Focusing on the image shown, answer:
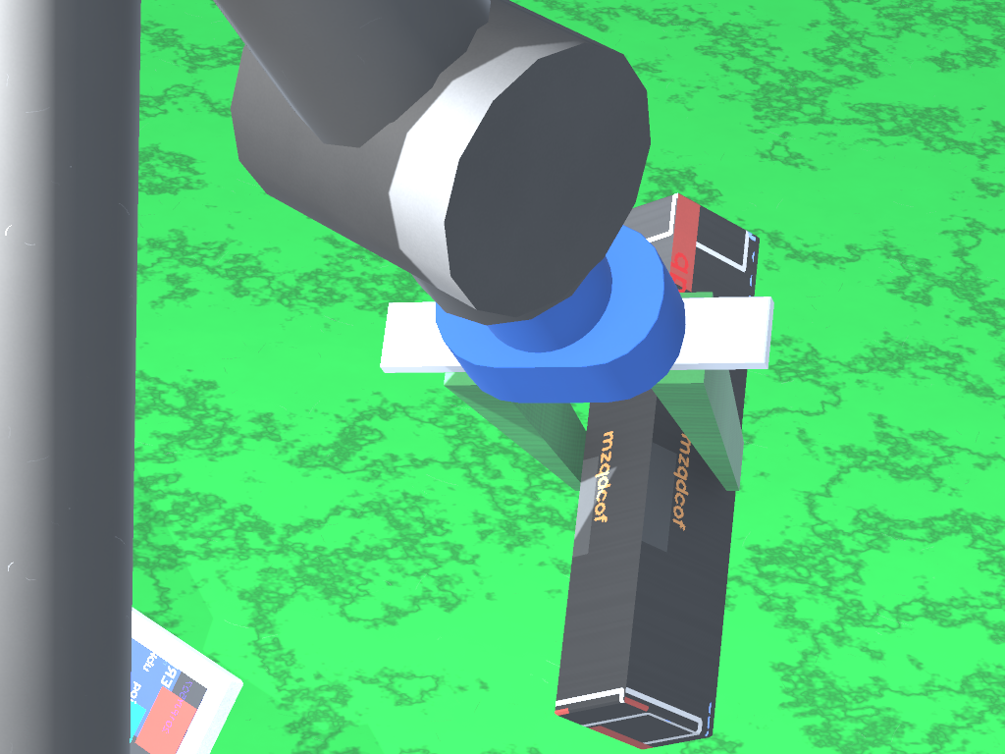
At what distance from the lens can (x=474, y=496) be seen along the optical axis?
3212mm

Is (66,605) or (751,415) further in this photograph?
(751,415)

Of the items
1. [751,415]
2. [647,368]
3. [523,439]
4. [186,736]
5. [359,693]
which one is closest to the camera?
[647,368]

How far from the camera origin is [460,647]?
2993 mm

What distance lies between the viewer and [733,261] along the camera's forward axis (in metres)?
1.276

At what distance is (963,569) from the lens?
10.392 feet

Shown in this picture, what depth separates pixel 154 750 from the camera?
55.55 inches

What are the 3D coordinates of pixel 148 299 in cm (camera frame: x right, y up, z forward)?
(-35.3, 7.7, 349.2)

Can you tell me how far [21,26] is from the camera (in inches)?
35.89

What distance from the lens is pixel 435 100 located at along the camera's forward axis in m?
0.972

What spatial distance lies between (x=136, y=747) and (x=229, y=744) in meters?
1.436

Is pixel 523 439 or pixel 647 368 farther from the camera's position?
pixel 523 439

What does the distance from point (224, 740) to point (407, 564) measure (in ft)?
1.050

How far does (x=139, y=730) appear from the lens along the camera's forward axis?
141.7cm

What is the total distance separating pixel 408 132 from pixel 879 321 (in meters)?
2.634

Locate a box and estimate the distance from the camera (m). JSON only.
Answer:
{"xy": [654, 528], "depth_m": 1.217}

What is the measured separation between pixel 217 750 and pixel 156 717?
1433mm

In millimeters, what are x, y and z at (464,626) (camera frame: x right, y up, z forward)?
(-33, -216, 3022)
